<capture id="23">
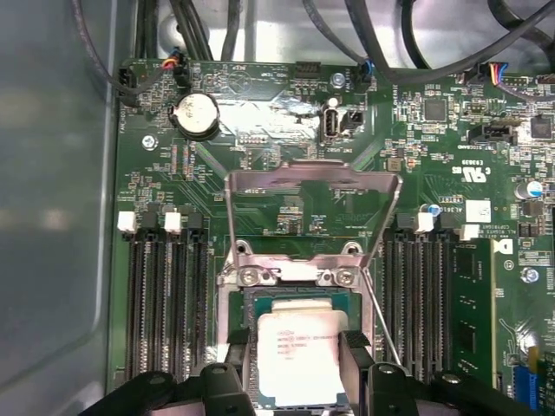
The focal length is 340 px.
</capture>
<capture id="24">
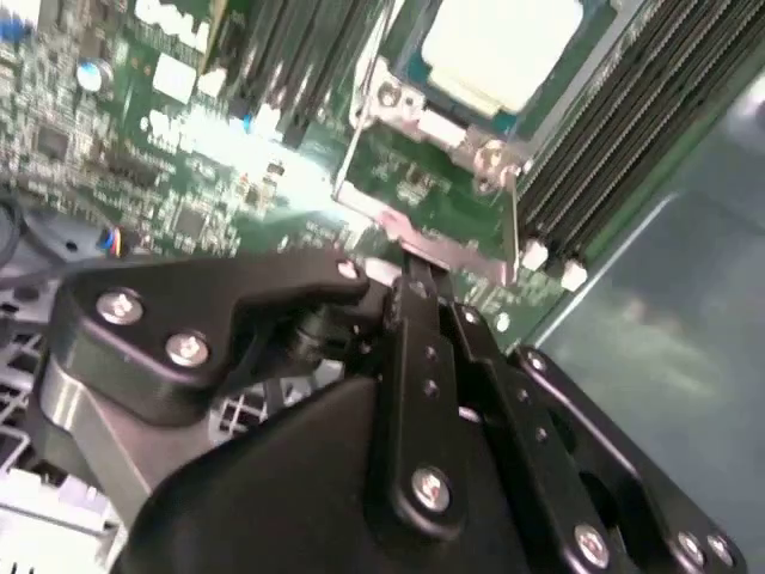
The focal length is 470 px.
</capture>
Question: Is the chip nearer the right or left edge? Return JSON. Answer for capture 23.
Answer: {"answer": "right"}

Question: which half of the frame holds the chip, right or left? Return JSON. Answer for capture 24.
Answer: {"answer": "left"}

